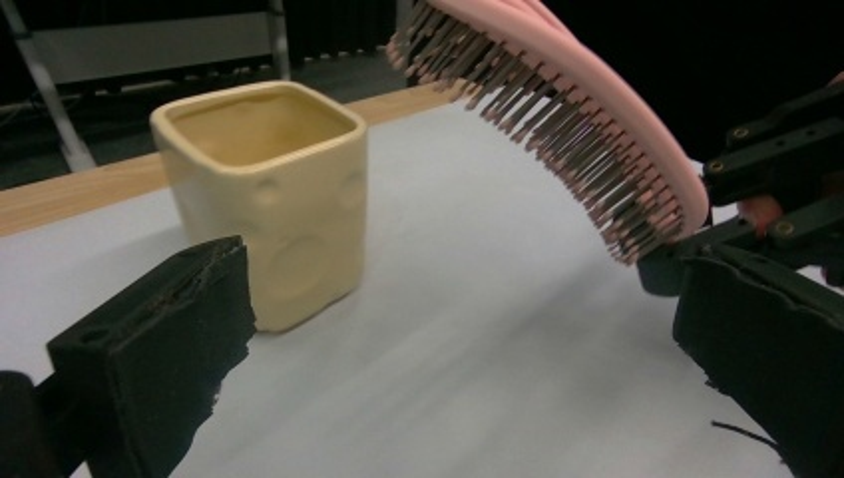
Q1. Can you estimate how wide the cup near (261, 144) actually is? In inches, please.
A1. Around 4.0 in across.

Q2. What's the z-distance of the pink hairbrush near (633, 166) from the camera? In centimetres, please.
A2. It's 13.2 cm away.

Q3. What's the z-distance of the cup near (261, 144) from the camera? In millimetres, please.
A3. Depth: 256 mm.

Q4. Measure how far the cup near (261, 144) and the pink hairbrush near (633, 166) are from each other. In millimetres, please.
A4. Just about 206 mm.

